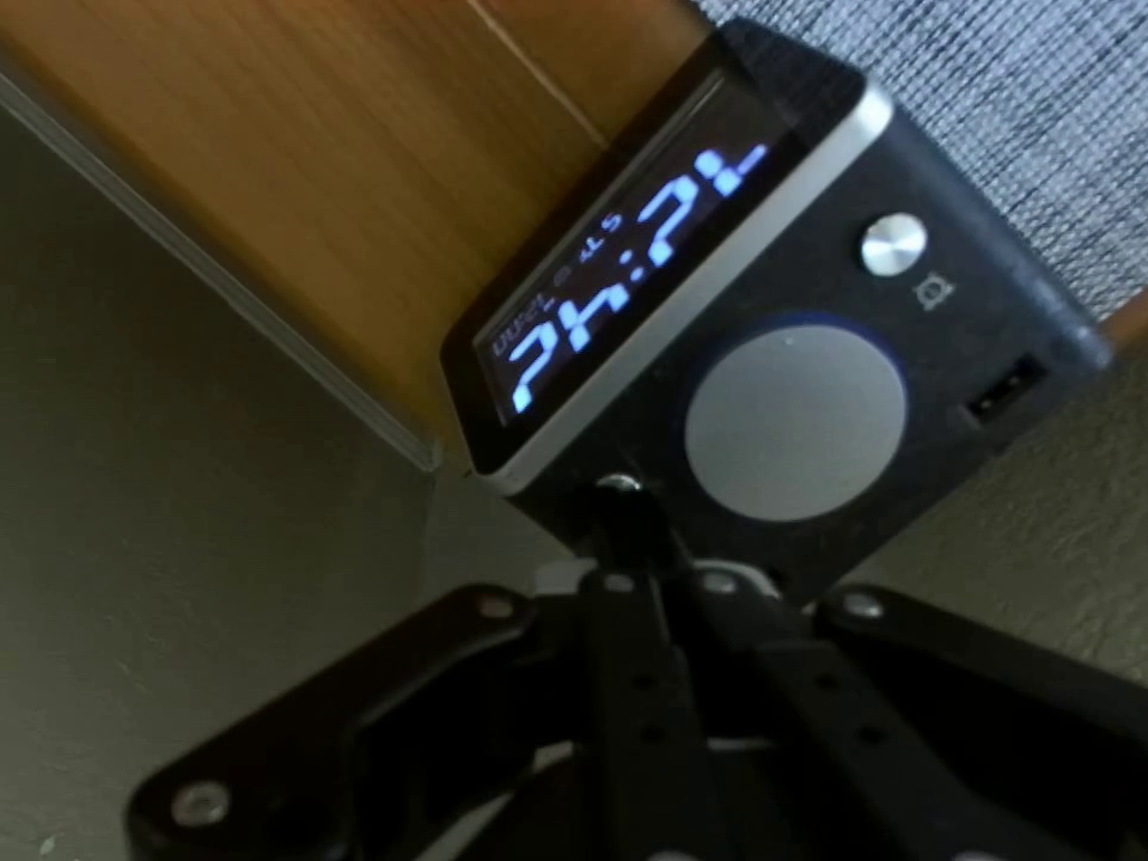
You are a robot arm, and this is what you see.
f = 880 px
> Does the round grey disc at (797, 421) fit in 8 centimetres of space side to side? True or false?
True.
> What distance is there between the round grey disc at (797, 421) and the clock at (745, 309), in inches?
0.9
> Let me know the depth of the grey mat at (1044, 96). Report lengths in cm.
19.8
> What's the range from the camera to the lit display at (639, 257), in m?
0.173
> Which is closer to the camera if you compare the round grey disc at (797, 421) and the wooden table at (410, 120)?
round grey disc
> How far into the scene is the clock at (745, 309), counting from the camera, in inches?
6.1
